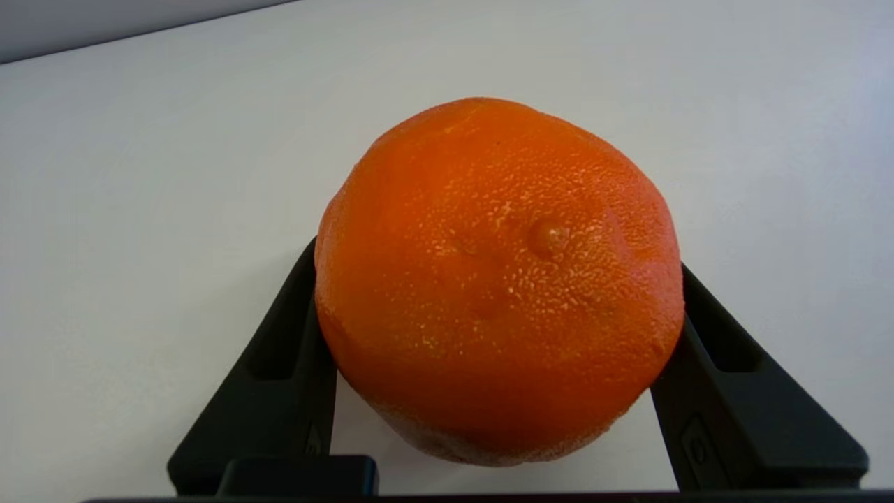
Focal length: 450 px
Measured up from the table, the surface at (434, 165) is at 7.5 cm.
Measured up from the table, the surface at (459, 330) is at 7.6 cm.
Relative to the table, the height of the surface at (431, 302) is 7.5 cm.
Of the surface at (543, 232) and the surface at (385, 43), the surface at (385, 43) is lower.
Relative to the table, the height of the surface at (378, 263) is 7.2 cm.
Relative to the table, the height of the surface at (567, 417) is 7.3 cm.
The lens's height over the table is 13.6 cm.
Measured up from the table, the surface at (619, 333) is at 7.8 cm.
